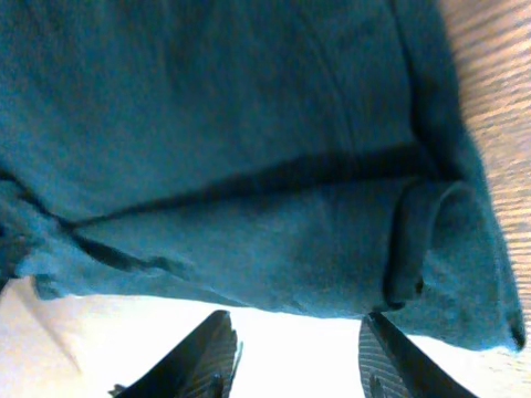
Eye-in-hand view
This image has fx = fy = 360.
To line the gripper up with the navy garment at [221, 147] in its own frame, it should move 3 centimeters left and 3 centimeters up.
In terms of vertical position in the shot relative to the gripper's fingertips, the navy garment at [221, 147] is further up.
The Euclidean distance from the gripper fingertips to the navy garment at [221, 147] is 8 centimeters.
